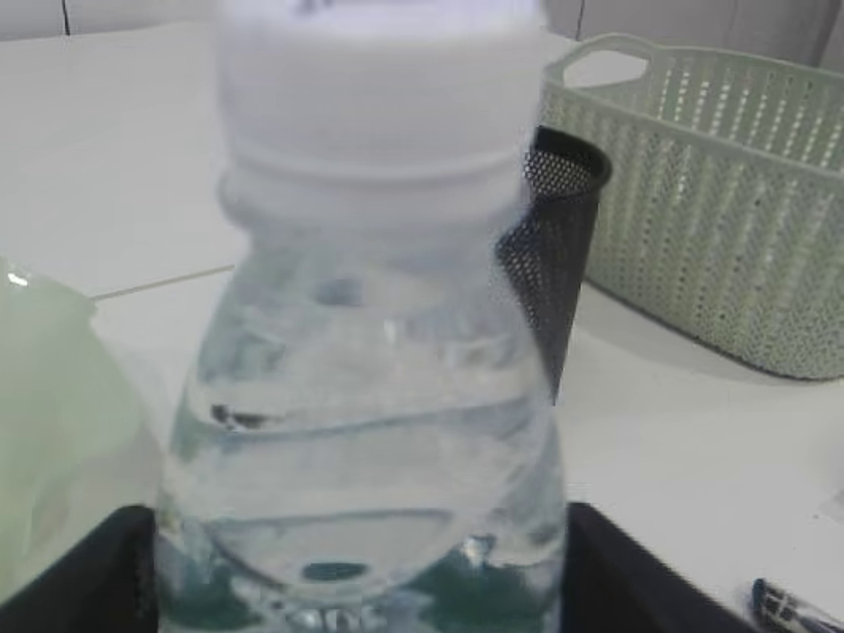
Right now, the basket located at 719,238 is 30.2 centimetres from the gripper tips.
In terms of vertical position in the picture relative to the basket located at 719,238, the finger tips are further down.
